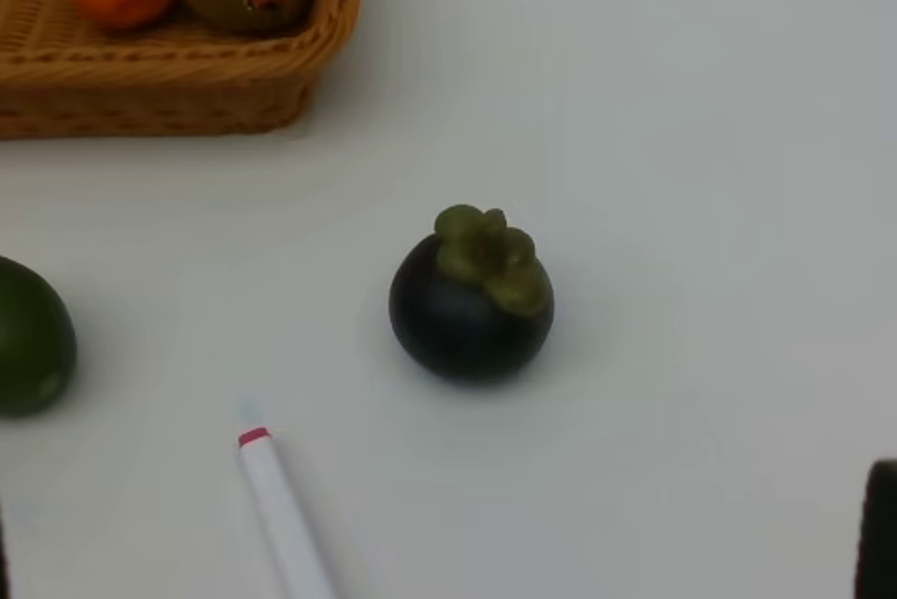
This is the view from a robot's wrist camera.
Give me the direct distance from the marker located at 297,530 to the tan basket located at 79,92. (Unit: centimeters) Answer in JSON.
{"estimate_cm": 23}
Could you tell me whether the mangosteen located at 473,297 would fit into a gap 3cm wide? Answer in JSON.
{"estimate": false}
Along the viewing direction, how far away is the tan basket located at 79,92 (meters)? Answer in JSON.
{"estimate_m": 0.50}
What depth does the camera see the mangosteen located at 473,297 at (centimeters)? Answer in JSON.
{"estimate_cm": 40}
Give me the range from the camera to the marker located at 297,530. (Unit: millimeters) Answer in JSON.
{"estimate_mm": 387}
